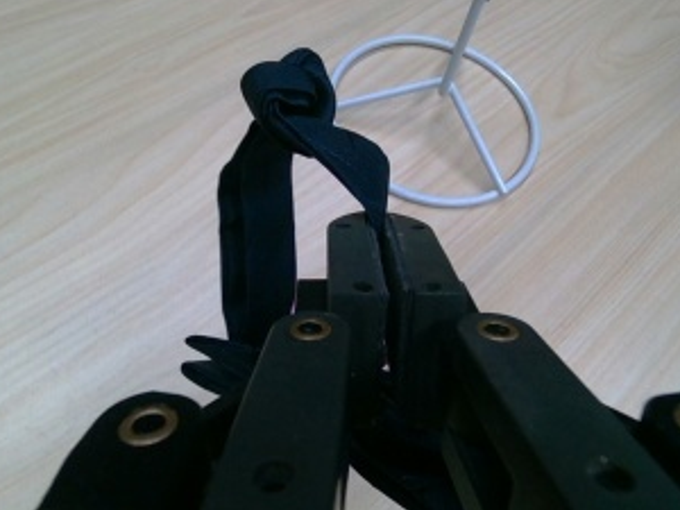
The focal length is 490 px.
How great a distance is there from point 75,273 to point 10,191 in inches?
2.42

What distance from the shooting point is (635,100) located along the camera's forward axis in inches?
13.64

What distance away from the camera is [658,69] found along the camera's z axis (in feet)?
1.197

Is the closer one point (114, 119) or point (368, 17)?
point (114, 119)

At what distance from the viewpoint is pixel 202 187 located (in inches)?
10.61

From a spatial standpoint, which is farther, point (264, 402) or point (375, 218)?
point (375, 218)

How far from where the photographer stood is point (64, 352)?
0.728 ft

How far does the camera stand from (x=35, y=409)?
0.210 m

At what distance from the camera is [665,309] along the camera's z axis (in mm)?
272

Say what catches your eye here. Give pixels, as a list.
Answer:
- dark knotted fabric strip (282, 155)

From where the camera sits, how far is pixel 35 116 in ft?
0.907

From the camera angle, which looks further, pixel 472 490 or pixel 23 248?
pixel 23 248

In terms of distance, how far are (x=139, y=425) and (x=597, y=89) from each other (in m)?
0.378

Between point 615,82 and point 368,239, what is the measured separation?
1.095ft

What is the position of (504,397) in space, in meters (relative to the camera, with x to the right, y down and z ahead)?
(0.021, 0.018, 0.062)

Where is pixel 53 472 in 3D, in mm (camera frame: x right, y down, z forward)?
(-117, 89, 200)

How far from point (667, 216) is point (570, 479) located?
0.314 meters

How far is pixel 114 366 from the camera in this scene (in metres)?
0.222
